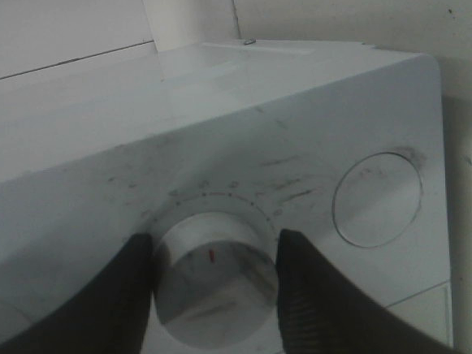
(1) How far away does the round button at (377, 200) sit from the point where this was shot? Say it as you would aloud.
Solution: Six inches
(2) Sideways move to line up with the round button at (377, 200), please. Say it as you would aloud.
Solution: Two inches right
